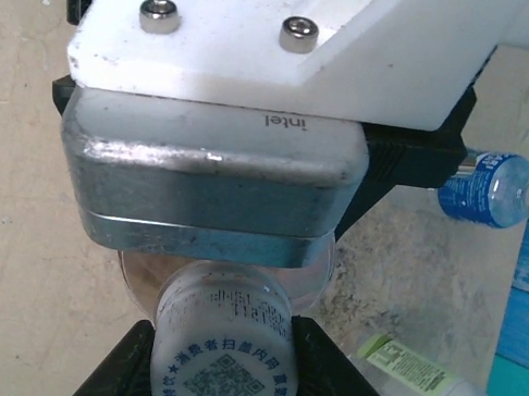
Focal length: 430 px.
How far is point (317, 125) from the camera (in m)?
0.06
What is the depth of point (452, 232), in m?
0.50
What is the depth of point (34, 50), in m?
0.29
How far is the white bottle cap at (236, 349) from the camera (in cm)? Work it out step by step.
Physical size ≈ 2.7 cm
Endpoints: (154, 349), (293, 349)
Size in the image = 293 - 154 = 139 px
Distance from the camera = focal length · physical size / size in the image = 430 · 2.7 / 139 = 8.4 cm
